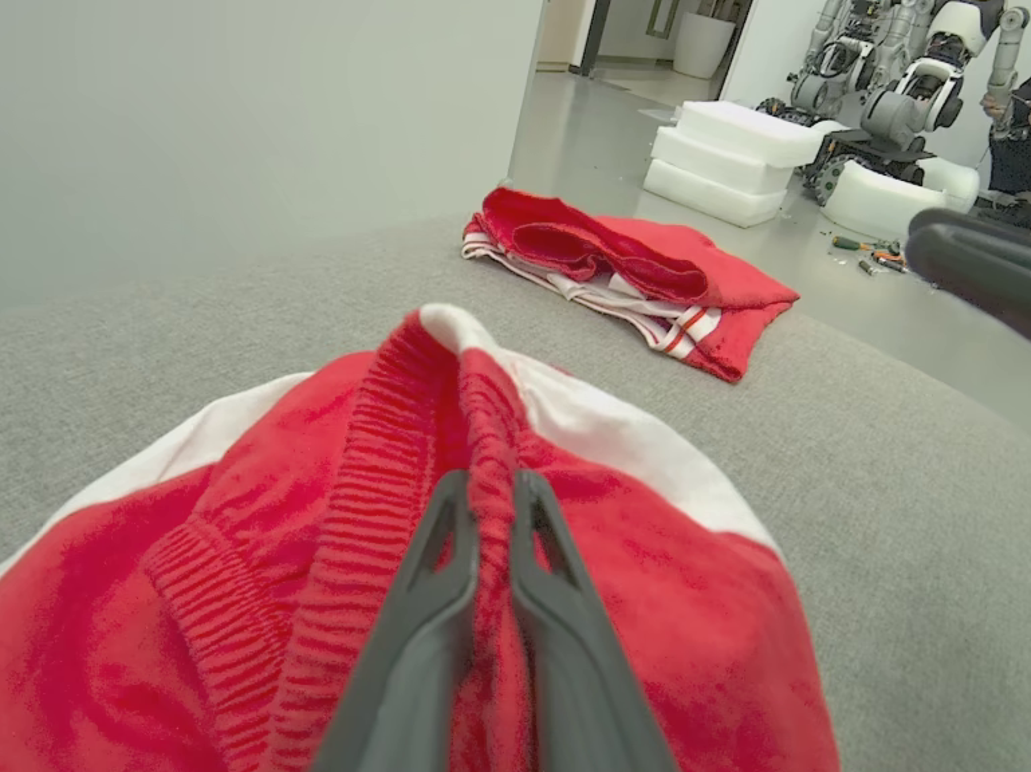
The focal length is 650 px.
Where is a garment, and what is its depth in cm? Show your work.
Location: (648, 272)
Endpoints: (487, 197), (761, 333)
Size in the image = √((761 - 487)² + (333 - 197)²) = 306 px
Actual size ≈ 19.0 cm
Depth = focal length × actual size / size in the image = 650 × 19.0 / 306 = 40.4 cm
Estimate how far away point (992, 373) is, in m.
1.52
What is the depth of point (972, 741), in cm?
20.8
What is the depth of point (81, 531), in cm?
16.1
